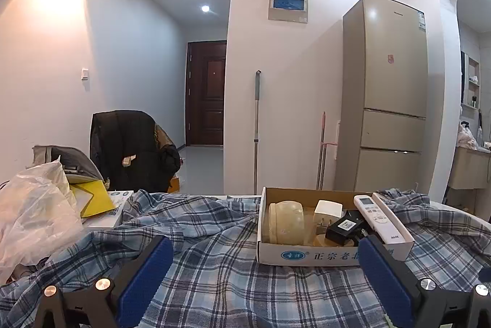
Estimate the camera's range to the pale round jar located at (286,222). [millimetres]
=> 284 millimetres
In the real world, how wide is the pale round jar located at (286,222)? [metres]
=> 0.048 metres
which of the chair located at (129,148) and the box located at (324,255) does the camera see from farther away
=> the chair
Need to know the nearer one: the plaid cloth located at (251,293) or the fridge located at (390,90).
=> the plaid cloth
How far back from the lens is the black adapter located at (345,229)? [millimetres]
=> 311 millimetres
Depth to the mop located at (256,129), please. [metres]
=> 1.734 metres
